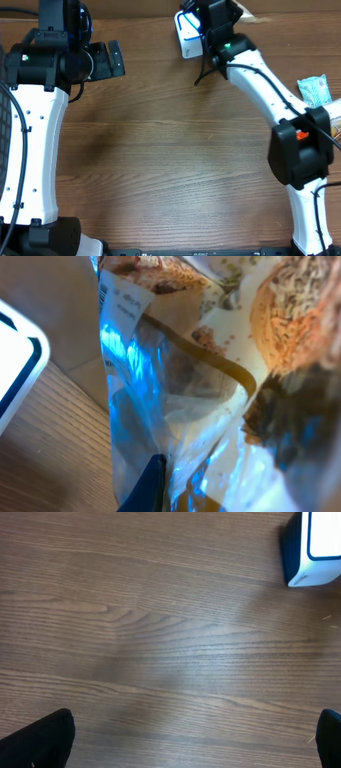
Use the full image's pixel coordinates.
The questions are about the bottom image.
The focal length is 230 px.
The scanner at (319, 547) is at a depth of 0.343 metres.
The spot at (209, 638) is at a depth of 0.393 metres.
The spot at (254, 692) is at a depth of 0.384 metres.
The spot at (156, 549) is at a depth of 0.409 metres.
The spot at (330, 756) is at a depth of 0.077 metres.
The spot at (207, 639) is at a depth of 0.392 metres.
